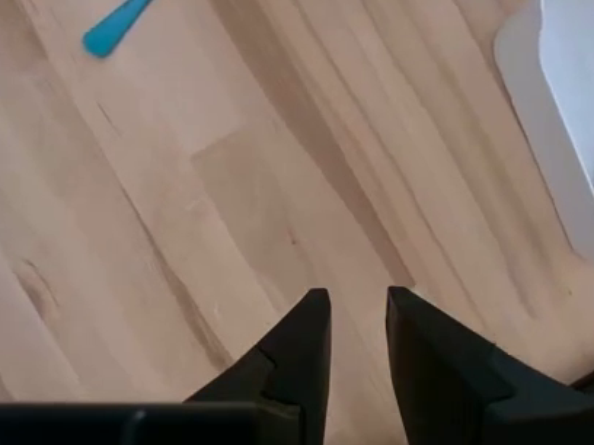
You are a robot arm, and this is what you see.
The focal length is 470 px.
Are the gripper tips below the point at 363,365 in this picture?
no
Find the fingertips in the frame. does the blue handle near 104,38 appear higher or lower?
higher
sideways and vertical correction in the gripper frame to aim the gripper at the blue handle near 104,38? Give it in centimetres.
left: 15.1 cm, then up: 6.0 cm
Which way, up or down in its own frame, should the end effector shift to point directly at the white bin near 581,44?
up
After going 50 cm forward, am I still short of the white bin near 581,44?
no
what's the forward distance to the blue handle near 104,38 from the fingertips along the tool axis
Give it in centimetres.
23.3 cm
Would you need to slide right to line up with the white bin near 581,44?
yes
